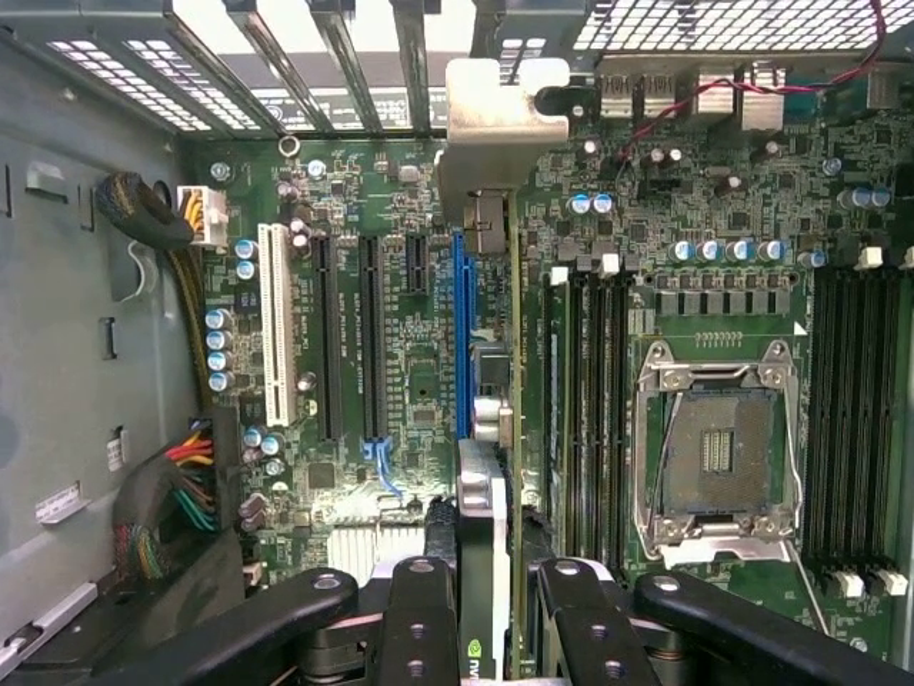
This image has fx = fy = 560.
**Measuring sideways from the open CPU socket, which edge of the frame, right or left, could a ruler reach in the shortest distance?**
Right.

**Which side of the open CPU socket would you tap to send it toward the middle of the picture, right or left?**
Right.

